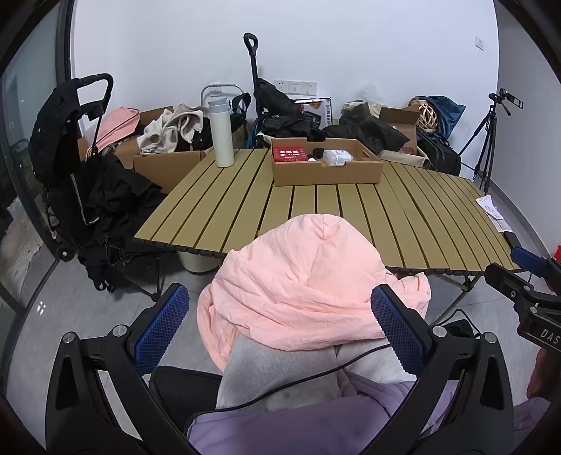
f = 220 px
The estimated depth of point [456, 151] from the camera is 40 inches.
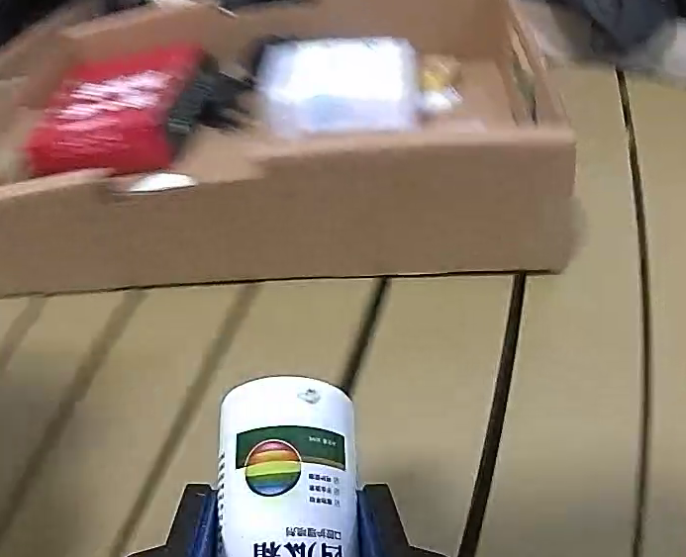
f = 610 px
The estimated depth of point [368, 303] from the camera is 10 inches.
